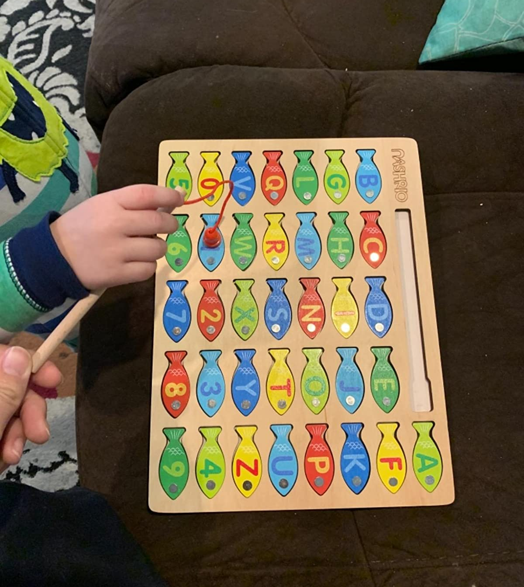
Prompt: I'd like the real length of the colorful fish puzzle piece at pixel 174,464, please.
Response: 5.6 cm

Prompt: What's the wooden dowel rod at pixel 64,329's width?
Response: 0.9 cm

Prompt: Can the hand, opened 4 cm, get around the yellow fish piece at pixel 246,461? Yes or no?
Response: Yes

